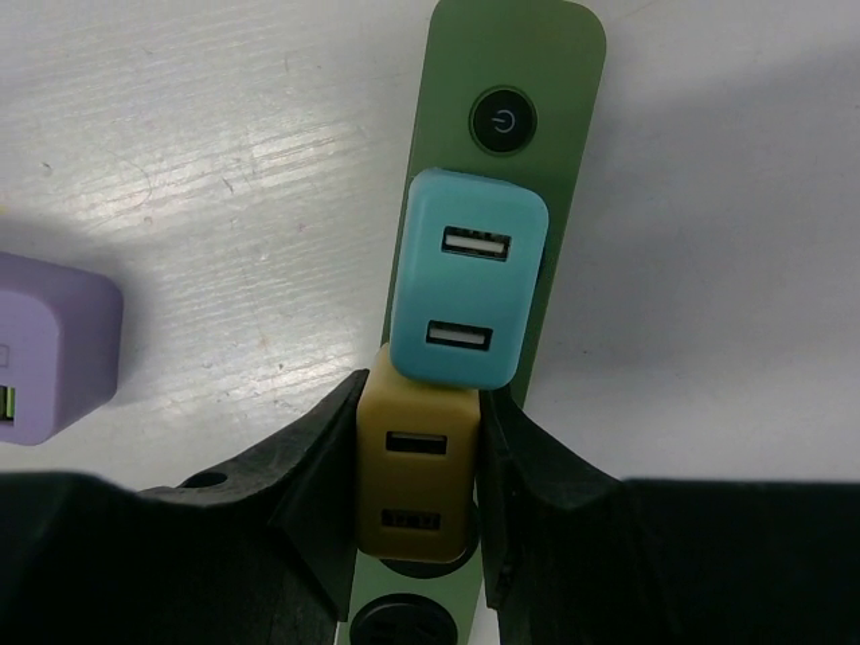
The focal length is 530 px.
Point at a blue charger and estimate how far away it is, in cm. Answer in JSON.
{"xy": [476, 229], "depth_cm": 9.8}
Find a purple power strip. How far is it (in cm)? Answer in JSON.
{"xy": [61, 315], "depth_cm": 14.6}
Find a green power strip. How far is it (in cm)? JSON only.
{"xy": [512, 66], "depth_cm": 12.2}
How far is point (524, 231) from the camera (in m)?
0.098
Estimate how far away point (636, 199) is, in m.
0.162
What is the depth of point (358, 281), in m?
0.165
